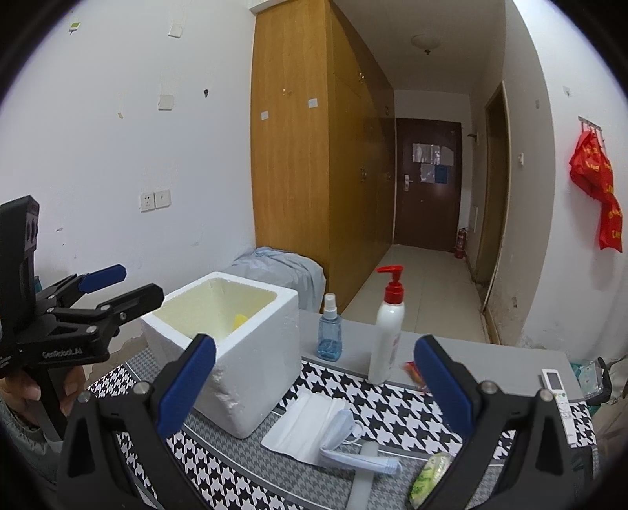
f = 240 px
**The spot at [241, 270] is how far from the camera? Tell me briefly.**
From the lens, the spot at [241, 270] is about 144.5cm away.

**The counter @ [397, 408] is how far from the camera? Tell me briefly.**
From the lens, the counter @ [397, 408] is about 30.6cm away.

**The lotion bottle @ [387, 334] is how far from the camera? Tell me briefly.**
From the lens, the lotion bottle @ [387, 334] is about 32.0cm away.

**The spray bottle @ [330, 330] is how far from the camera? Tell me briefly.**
From the lens, the spray bottle @ [330, 330] is about 40.1cm away.

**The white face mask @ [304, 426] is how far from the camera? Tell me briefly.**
From the lens, the white face mask @ [304, 426] is about 27.8cm away.

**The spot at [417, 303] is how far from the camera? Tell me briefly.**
From the lens, the spot at [417, 303] is about 202.1cm away.

